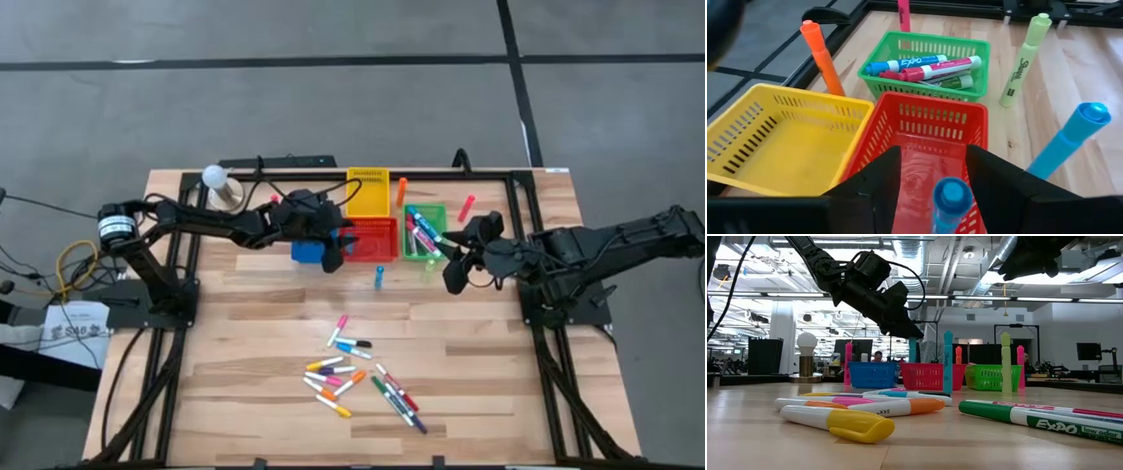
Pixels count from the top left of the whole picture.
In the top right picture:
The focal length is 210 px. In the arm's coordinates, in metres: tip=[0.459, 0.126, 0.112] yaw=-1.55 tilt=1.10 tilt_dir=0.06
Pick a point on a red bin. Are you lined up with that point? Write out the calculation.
Red bin: pixel (941, 114)
Where the gripper would land if lowered vertically: (938, 225)
Gap right in the image: about 0.011 m
Gap up in the image: about 0.102 m
Image right, in the arm's axes = (cos(yaw), sin(yaw)) = (cos(-1.55), sin(-1.55)) = (0.021, -1.000)
Image up, in the arm's axes = (-sin(yaw), cos(yaw)) = (1.000, 0.021)
Move = gap right * image right + gap up * image up = 0.011 * (0.021, -1.000) + 0.102 * (1.000, 0.021) = (0.102, -0.009) m
Goal = tip + move = (0.459, 0.126) + (0.102, -0.009) = (0.561, 0.117) m
Length of the move = sqrt(0.102^2 + (-0.009)^2) = 0.102 m
Lined up (within 0.02 m)? 0.102 >= 0.02, so no
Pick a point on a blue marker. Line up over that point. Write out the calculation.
Blue marker: pixel (951, 194)
Where the gripper would land if lowered vertically: (938, 225)
Gap right in the image: about 0.006 m
Gap up in the image: about -0.021 m, after correcting for the viewing angle (in raw pixels, the point is above the landing spot)
Image right, in the arm's axes = (cos(yaw), sin(yaw)) = (cos(-1.55), sin(-1.55)) = (0.021, -1.000)
Image up, in the arm's axes = (-sin(yaw), cos(yaw)) = (1.000, 0.021)
Move = gap right * image right + gap up * image up = 0.006 * (0.021, -1.000) + (-0.021) * (1.000, 0.021) = (-0.021, -0.006) m
Goal = tip + move = (0.459, 0.126) + (-0.021, -0.006) = (0.438, 0.120) m
Length of the move = sqrt((-0.021)^2 + (-0.006)^2) = 0.022 m
Lined up already (within 0.02 m)? 0.022 >= 0.02, so no
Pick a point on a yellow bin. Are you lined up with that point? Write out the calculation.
Yellow bin: pixel (772, 143)
Where the gripper would land if lowered vertically: (938, 225)
Gap right in the image: about -0.196 m
Gap up in the image: about 0.091 m
Image right, in the arm's axes = (cos(yaw), sin(yaw)) = (cos(-1.55), sin(-1.55)) = (0.021, -1.000)
Image up, in the arm's axes = (-sin(yaw), cos(yaw)) = (1.000, 0.021)
Move = gap right * image right + gap up * image up = -0.196 * (0.021, -1.000) + 0.091 * (1.000, 0.021) = (0.087, 0.198) m
Goal = tip + move = (0.459, 0.126) + (0.087, 0.198) = (0.546, 0.324) m
Length of the move = sqrt(0.087^2 + 0.198^2) = 0.216 m
Lined up (within 0.02 m)? 0.216 >= 0.02, so no
